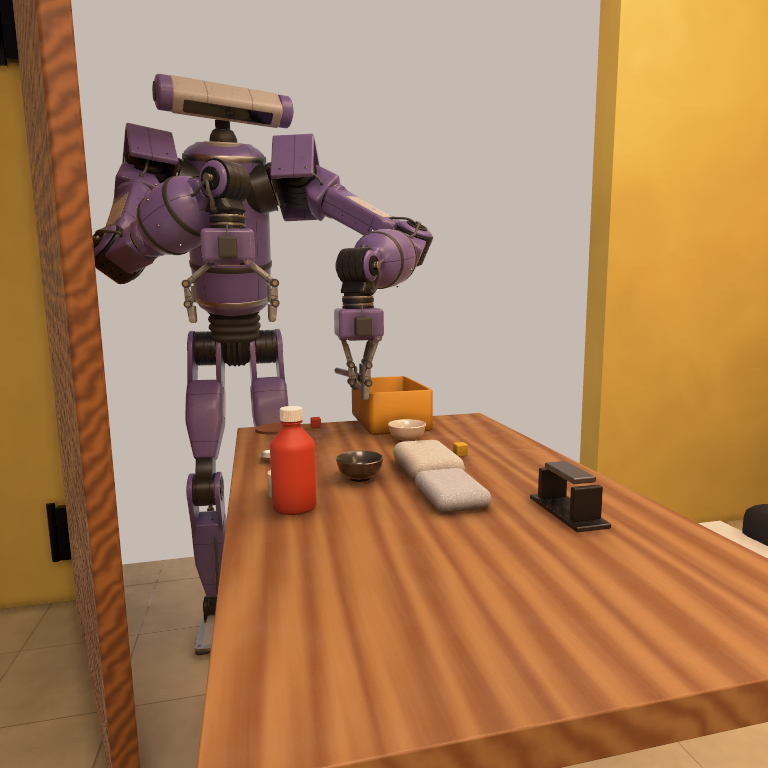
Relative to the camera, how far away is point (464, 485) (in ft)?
2.50

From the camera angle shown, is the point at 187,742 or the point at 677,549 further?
the point at 187,742

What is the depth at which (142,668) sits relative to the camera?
152.7cm

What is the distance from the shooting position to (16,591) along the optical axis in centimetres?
183.1

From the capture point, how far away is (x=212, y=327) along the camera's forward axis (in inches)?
63.39

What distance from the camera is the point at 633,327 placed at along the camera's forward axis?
2.21 meters

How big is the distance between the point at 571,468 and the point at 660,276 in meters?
1.79

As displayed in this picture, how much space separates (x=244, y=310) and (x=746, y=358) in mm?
2096

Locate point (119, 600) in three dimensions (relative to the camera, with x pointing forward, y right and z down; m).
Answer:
(1.034, -0.494, 0.404)

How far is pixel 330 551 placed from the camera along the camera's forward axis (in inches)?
24.78

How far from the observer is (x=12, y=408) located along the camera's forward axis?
174.6cm

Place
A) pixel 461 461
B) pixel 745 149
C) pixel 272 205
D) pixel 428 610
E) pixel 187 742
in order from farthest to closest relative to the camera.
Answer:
1. pixel 745 149
2. pixel 272 205
3. pixel 187 742
4. pixel 461 461
5. pixel 428 610

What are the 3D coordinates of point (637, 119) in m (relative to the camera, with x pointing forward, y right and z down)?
(2.081, 0.953, -0.994)

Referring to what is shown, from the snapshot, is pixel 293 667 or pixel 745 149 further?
pixel 745 149

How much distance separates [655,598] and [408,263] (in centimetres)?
82.0

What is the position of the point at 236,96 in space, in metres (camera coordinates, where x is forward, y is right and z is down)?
(1.369, -0.365, -0.711)

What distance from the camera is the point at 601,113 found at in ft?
7.02

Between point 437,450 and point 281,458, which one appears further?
point 437,450

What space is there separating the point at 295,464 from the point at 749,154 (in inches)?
94.42

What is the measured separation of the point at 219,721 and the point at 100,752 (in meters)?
1.18

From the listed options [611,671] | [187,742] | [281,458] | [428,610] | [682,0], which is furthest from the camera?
[682,0]

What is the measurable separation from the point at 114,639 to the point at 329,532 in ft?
2.10

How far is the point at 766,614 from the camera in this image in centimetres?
49.7
